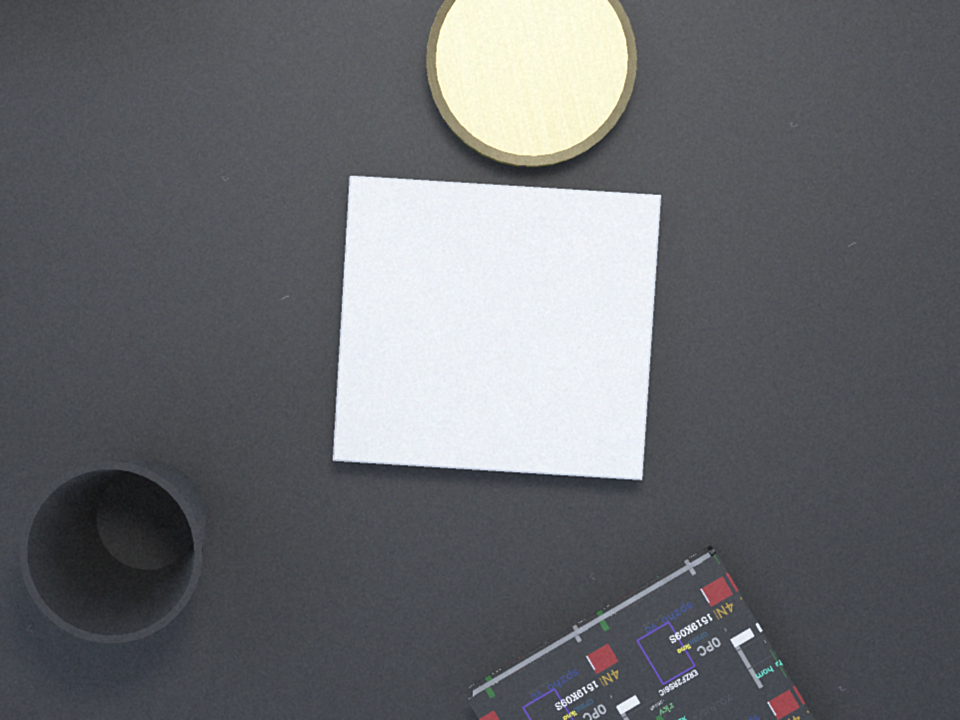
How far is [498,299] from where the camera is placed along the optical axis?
1.029m

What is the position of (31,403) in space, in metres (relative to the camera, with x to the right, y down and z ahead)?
(-0.188, 0.018, 1.062)

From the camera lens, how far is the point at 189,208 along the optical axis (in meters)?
1.057

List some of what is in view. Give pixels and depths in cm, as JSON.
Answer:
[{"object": "can", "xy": [531, 75], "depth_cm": 101.9}]

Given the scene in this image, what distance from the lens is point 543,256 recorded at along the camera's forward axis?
1.028 metres

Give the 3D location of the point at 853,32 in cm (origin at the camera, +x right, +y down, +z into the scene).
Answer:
(15.5, -13.6, 105.3)

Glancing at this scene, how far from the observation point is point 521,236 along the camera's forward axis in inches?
40.47

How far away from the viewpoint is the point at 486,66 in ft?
3.342

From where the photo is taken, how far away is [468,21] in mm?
1018

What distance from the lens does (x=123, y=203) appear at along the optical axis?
3.467 ft

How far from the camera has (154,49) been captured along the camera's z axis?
1.053m

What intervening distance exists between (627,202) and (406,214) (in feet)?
0.295

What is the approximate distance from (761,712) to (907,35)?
28.7cm

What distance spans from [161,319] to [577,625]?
21.7 cm

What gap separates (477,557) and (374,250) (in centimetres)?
13.9
